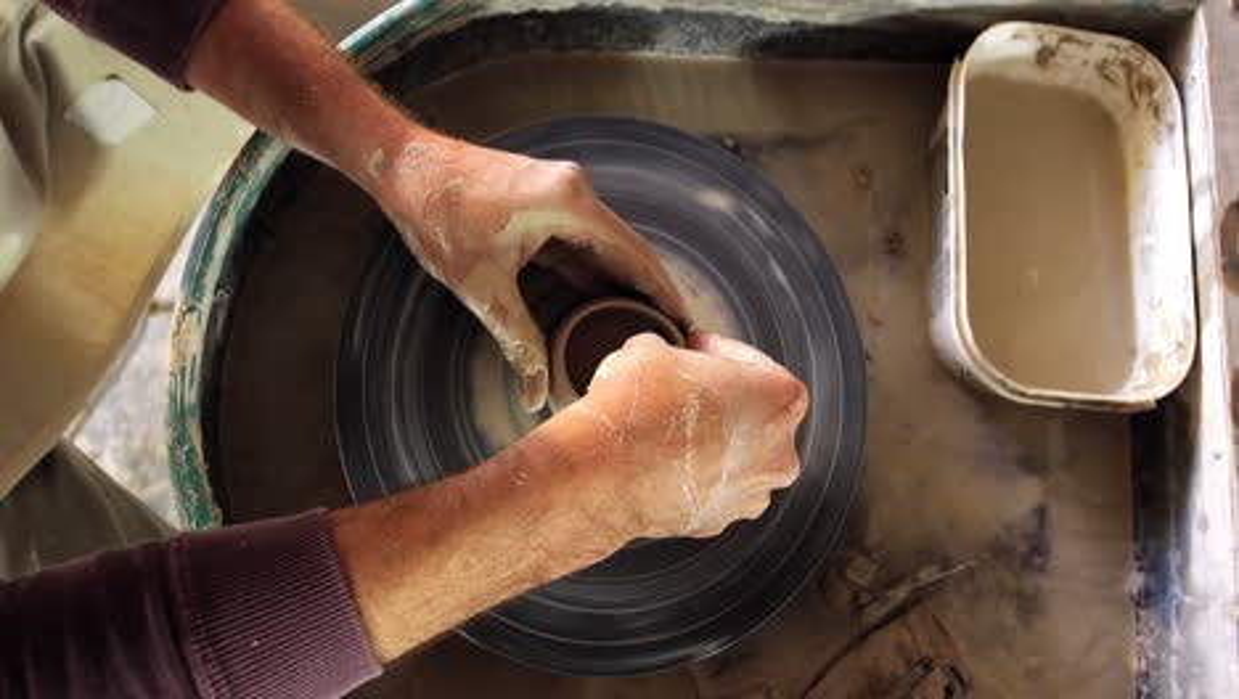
**Question:** The clay pot at x=599, y=342 — depth?
**Answer:** It's about 91.3 cm away.

**Question:** How far into the scene is the black wheel disc at x=475, y=409, counting from the camera?
**Answer:** It's roughly 95.8 cm from the lens.

**Question:** What depth does the camera see the white plastic tub at x=1062, y=221 at?
**Answer:** Close to 102.9 cm.

**Question:** At what distance from the camera does pixel x=1105, y=109 appear?
**Answer:** I'd estimate 103.6 cm.

**Question:** how far away is pixel x=1197, y=530 from the camera in this shot
**Answer:** Roughly 96.9 cm from the viewpoint.

**Question:** What's the depth to pixel x=364, y=409?
**Answer:** The depth is 95.7 cm.

**Question:** Can you measure the black wheel disc at x=475, y=409 to the white plastic tub at x=1062, y=221?
**Answer:** About 34.8 cm.

